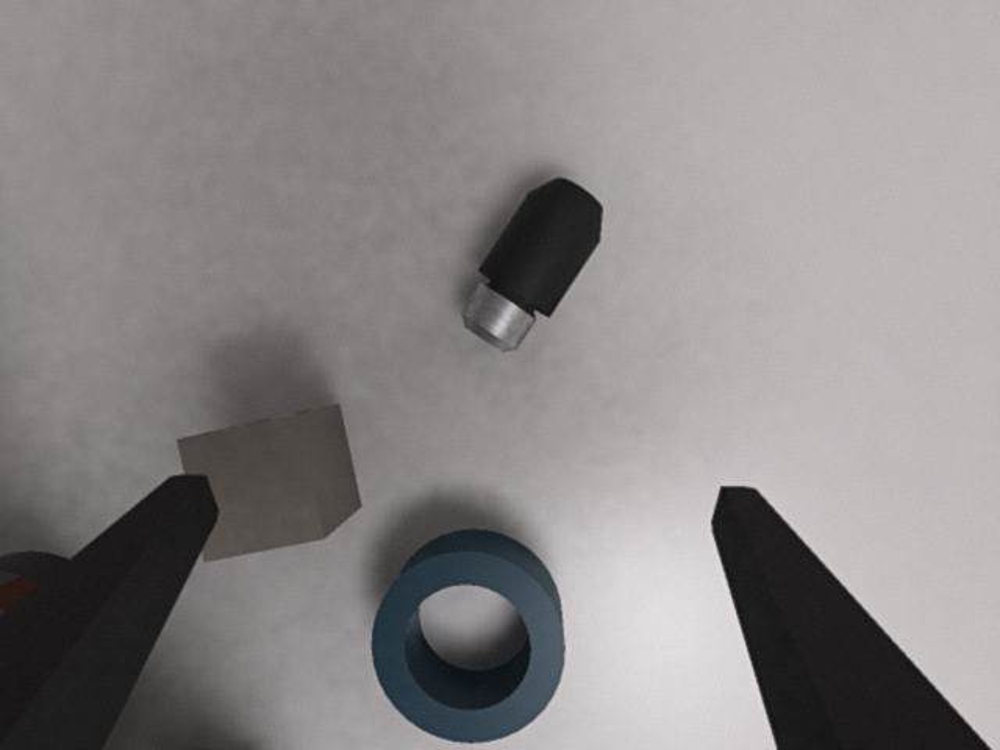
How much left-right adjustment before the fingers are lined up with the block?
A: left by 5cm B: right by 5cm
A: left by 5cm

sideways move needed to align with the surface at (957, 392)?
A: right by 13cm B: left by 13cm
A: right by 13cm

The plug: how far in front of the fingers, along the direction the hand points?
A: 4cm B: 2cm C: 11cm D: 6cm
D: 6cm

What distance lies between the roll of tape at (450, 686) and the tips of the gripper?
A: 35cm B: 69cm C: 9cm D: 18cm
C: 9cm

